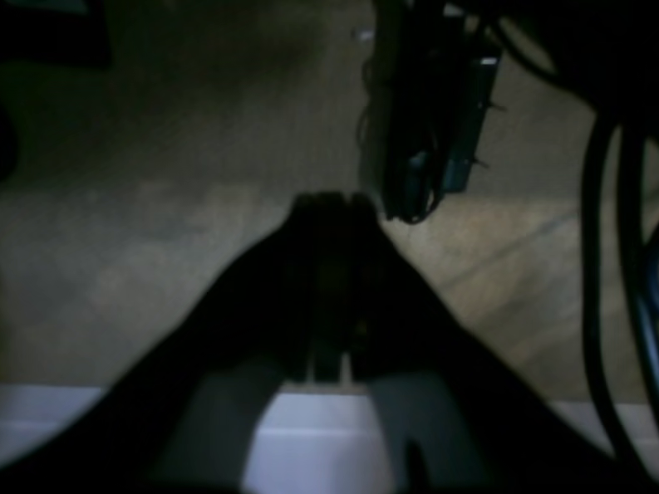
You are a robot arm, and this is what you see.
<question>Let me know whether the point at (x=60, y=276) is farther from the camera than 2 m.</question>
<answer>No.</answer>
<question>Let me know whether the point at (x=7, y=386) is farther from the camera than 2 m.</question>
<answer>No.</answer>
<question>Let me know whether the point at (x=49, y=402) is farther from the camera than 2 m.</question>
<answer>No.</answer>
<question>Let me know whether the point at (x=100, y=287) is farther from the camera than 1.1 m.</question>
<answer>No.</answer>
